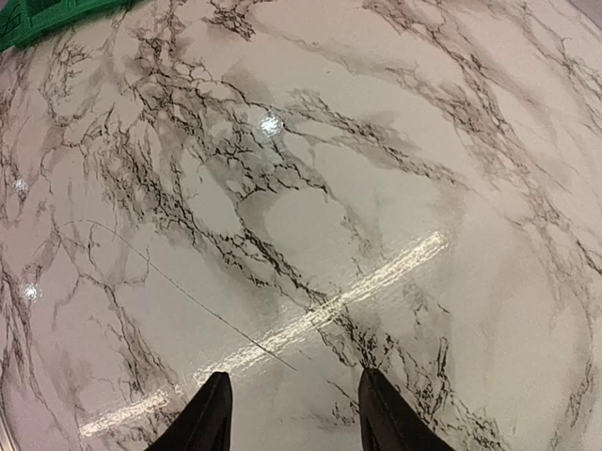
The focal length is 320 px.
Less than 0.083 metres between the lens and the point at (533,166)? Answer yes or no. No.
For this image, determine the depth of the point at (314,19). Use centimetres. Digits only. 23.0
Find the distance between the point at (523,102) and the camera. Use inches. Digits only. 7.0
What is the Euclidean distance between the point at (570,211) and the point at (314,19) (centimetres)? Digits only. 23.7
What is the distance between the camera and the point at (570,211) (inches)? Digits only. 6.0
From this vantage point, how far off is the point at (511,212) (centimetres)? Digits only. 16.0
